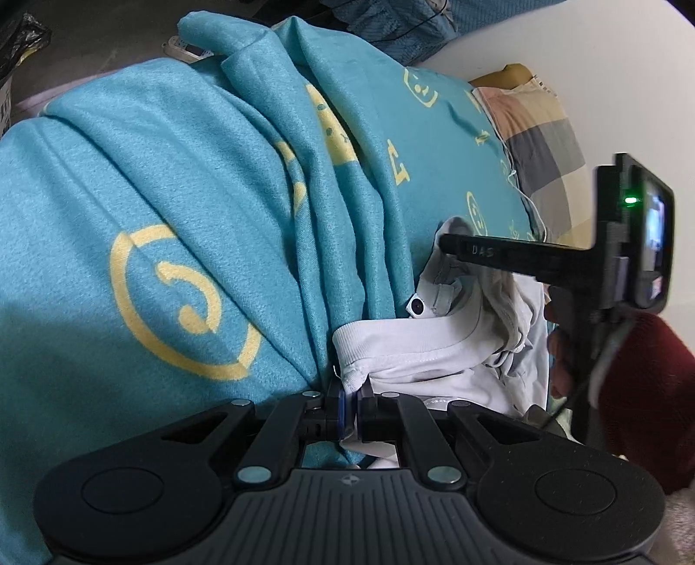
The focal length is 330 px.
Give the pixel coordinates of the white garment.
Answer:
(434, 347)

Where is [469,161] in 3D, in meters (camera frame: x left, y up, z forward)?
(-0.184, 0.222, 0.448)

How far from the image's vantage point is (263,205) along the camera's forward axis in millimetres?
156

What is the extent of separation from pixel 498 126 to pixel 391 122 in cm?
61.3

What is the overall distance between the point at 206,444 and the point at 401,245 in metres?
0.168

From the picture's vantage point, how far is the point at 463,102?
50.6 centimetres

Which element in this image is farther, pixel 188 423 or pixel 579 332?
pixel 579 332

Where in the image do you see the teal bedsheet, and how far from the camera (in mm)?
(174, 174), 122 mm

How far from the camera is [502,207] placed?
1.826 feet

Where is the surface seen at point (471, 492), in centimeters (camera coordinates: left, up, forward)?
(-2.5, -3.9, 5.6)

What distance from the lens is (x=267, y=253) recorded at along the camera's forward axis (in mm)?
154

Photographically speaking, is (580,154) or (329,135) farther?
(580,154)

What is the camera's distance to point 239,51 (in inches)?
5.70

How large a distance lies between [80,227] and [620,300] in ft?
0.884

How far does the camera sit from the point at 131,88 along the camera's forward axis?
0.109 metres

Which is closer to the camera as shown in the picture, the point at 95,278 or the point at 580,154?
the point at 95,278

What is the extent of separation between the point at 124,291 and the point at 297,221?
3.63 inches

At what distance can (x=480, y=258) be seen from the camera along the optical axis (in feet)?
0.685

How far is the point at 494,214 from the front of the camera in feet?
1.634
